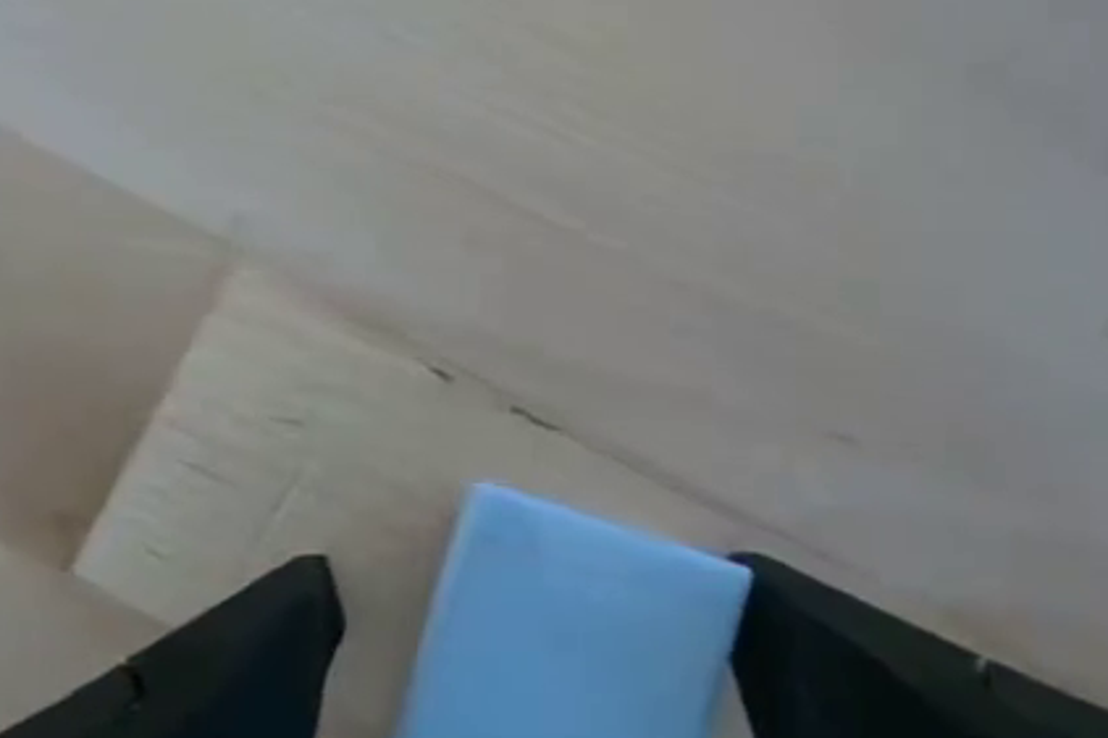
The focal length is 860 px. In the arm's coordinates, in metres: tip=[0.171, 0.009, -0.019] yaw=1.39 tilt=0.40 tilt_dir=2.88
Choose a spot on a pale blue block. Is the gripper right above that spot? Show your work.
Pale blue block: at (536, 728)
Where the gripper would land: (537, 594)
Error right in the picture ≈ -0.002 m
Error up in the picture ≈ -0.013 m
Picture right, in the arm's axes = (cos(yaw), sin(yaw)) = (cos(1.39), sin(1.39)) = (0.180, 0.984)
Picture up, in the arm's axes = (-sin(yaw), cos(yaw)) = (-0.984, 0.180)
Move = error right × picture right + error up × picture up = -0.002 × (0.180, 0.984) + (-0.013) × (-0.984, 0.180) = (0.012, -0.004) m
New position = tip + move = (0.171, 0.009) + (0.012, -0.004) = (0.183, 0.005) m
Length of the move = √(0.012² + (-0.004)²) = 0.013 m
Lined up (within 0.02 m)? 0.013 < 0.02, so yes
